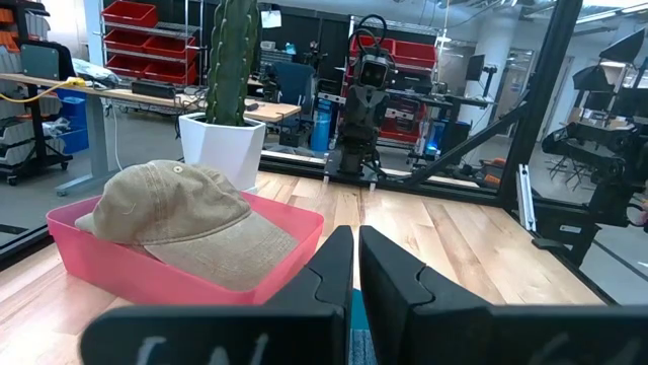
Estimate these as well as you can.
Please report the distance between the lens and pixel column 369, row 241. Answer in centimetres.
9.2 cm

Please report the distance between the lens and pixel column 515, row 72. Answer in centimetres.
447.6 cm

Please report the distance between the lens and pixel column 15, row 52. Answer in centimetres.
238.7 cm

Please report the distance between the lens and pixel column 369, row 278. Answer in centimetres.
8.9 cm

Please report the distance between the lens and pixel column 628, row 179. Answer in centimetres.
71.5 cm

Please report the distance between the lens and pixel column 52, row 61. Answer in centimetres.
227.9 cm

